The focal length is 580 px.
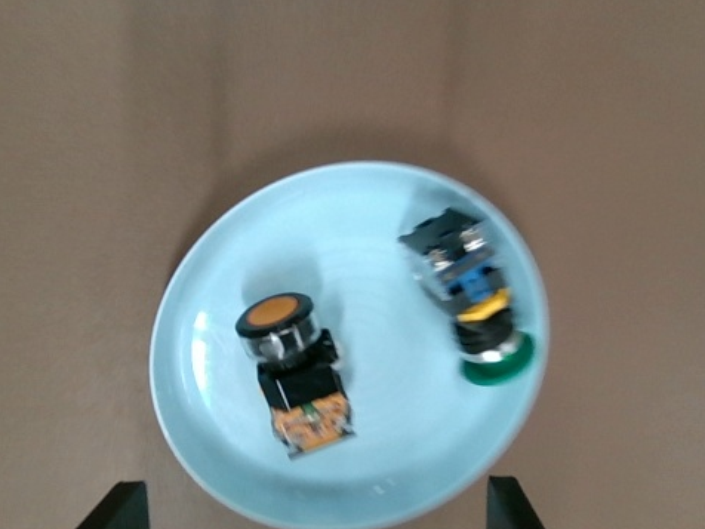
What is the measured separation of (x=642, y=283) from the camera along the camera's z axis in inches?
12.02

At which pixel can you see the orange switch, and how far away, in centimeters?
(291, 363), 24.5 centimeters

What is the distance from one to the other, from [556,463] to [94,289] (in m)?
0.265

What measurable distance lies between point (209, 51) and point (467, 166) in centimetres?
12.3

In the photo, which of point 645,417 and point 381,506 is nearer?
point 381,506

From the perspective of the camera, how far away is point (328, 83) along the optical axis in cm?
24.5

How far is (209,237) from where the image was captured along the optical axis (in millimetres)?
236

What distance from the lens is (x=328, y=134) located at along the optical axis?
25.1 centimetres

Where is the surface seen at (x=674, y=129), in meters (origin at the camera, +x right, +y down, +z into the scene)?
(0.160, -0.067, 0.283)

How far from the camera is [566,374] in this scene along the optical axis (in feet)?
1.023

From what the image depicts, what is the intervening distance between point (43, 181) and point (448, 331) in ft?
0.636

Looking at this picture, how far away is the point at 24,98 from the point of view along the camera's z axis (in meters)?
0.223

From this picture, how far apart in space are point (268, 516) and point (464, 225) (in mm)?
171

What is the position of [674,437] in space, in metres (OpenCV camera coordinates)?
(0.195, 0.105, 0.342)

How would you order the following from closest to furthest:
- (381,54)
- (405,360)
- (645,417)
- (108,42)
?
(108,42) → (381,54) → (405,360) → (645,417)

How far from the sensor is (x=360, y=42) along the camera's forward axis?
242 millimetres

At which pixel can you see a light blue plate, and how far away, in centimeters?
(382,423), 29.7 centimeters

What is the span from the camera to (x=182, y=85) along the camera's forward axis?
234 mm
